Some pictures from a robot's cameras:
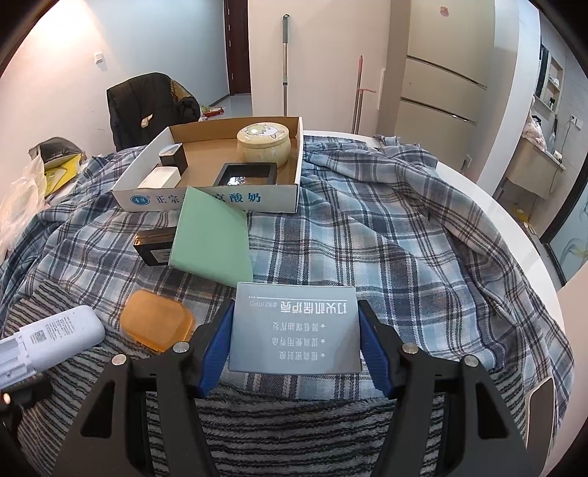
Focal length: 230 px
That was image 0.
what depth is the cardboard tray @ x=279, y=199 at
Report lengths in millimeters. 226mm.
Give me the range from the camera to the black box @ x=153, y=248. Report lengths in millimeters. 177mm.
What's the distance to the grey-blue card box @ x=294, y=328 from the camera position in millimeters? 103mm.
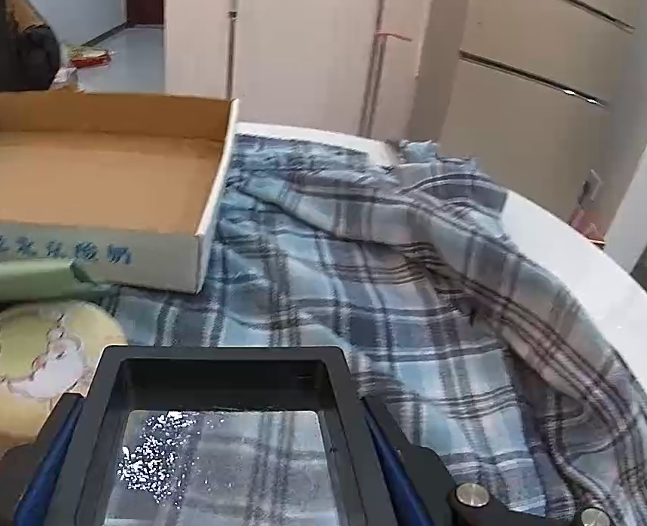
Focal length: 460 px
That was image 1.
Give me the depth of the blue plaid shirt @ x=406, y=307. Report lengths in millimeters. 277mm.
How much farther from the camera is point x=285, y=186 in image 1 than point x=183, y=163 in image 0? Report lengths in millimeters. 61mm.
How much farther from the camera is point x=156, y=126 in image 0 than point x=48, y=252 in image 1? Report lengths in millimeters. 877mm.
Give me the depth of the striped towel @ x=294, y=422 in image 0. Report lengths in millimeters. 100mm.
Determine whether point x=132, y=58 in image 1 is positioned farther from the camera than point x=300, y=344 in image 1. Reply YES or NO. YES.
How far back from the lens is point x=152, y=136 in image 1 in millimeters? 365mm.
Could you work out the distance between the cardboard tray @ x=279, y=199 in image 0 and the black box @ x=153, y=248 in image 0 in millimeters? 132mm.
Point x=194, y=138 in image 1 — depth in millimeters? 371mm.
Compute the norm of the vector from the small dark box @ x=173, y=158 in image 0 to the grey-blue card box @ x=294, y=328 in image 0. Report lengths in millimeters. 279mm.
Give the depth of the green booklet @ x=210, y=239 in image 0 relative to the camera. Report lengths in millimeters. 176mm.
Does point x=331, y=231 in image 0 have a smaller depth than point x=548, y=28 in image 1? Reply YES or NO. YES.
